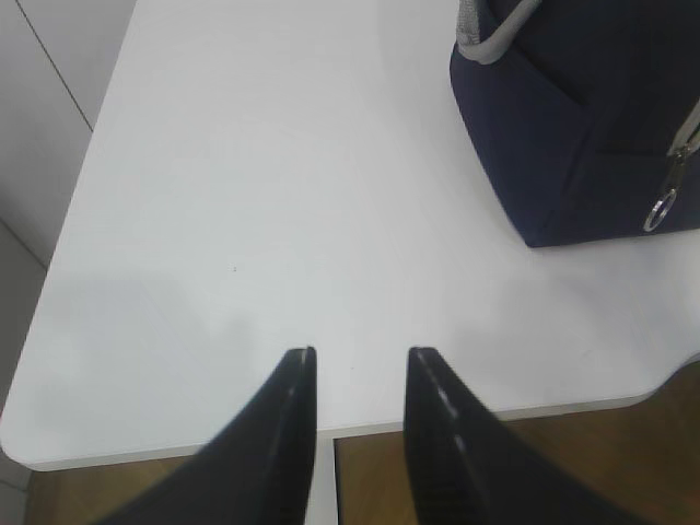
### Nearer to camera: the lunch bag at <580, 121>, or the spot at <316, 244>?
lunch bag at <580, 121>

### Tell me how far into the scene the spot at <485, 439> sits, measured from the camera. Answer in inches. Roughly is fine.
3

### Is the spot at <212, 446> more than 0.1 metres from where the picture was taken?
No

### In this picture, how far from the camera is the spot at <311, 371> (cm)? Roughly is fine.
11

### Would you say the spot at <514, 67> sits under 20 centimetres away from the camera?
No

